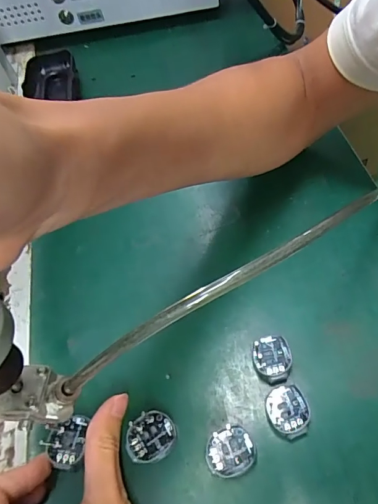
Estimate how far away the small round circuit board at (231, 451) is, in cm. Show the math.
Edge pixels: (230, 423), (230, 478)
True span ~ 3.2 cm
Span in pixels = 478 - 423 = 55 px
Focal length ~ 400 px
Depth = focal length * true span / span in pixels = 400 * 3.2 / 55 = 23.3 cm
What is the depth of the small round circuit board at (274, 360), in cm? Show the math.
Edge pixels: (272, 335), (272, 384)
True span ~ 3.2 cm
Span in pixels = 384 - 335 = 49 px
Depth = focal length * true span / span in pixels = 400 * 3.2 / 49 = 26.1 cm
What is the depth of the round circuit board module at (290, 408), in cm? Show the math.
Edge pixels: (288, 384), (288, 440)
True span ~ 3.4 cm
Span in pixels = 440 - 384 = 56 px
Depth = focal length * true span / span in pixels = 400 * 3.4 / 56 = 24.3 cm
